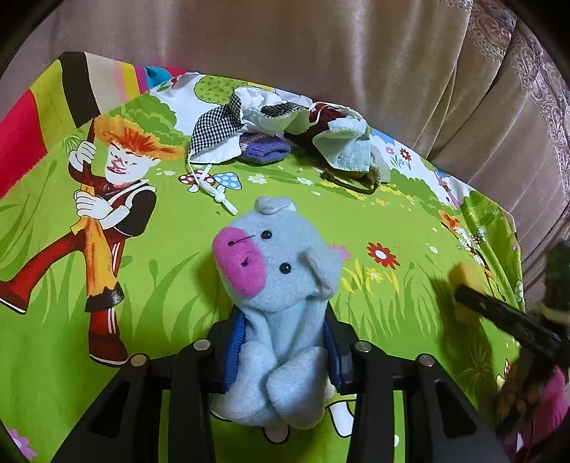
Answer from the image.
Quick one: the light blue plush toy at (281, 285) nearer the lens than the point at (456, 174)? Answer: Yes
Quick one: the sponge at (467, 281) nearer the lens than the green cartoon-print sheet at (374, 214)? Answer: Yes
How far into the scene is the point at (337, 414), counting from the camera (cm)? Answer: 9.7 cm
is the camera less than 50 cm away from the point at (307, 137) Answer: Yes
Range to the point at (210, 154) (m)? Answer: 0.222 m
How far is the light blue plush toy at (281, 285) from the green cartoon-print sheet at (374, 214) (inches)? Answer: 8.5 in
